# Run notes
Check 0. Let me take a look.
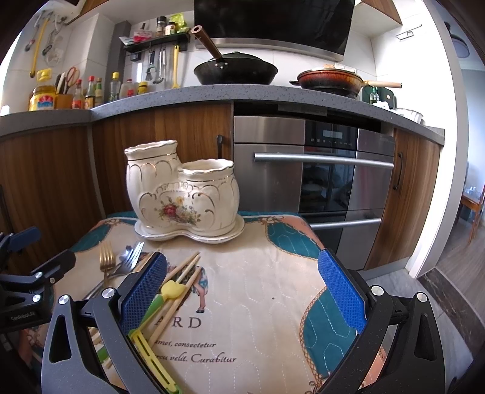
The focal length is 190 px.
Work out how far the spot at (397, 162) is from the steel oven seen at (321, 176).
35.8 cm
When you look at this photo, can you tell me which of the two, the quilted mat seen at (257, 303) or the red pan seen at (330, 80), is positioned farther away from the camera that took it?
the red pan
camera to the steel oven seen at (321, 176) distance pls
53.5 cm
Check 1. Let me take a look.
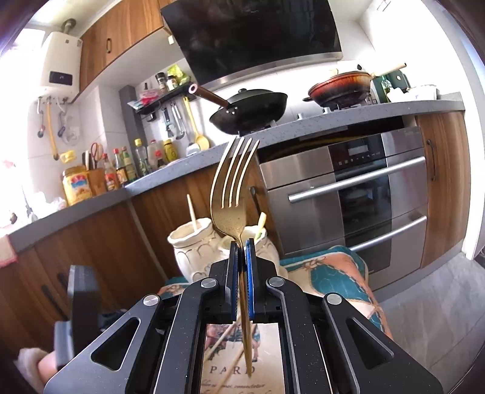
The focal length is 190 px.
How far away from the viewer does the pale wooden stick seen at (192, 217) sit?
34.6 cm
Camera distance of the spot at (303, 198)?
46.7 cm
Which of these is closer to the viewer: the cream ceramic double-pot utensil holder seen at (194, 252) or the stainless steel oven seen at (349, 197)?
the cream ceramic double-pot utensil holder
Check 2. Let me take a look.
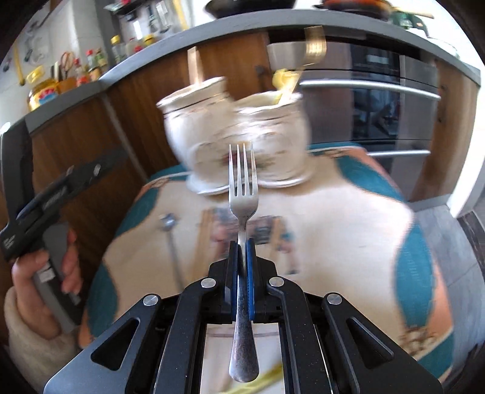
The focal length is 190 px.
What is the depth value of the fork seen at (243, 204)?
15.5 cm
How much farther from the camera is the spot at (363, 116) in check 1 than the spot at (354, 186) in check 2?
17.8 cm
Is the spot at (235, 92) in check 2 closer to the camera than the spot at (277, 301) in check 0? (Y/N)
N
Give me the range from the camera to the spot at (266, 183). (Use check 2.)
23.7 cm
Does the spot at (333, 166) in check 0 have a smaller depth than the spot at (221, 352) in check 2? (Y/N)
N
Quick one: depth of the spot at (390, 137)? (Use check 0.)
49.3 cm
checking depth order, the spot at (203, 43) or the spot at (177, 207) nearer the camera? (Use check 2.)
the spot at (177, 207)
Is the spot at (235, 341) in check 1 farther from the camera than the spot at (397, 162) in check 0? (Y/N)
N
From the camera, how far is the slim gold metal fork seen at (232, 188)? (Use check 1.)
12.8 cm
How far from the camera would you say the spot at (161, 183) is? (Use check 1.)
53.0 cm
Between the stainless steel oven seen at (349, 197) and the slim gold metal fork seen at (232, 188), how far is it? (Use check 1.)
48.4 cm
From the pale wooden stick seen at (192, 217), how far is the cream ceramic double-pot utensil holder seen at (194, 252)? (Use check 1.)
8.6 cm
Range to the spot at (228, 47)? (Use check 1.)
76.4 cm
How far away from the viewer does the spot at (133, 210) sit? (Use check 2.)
29.3 cm
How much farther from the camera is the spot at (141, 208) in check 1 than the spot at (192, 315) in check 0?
44.3 cm
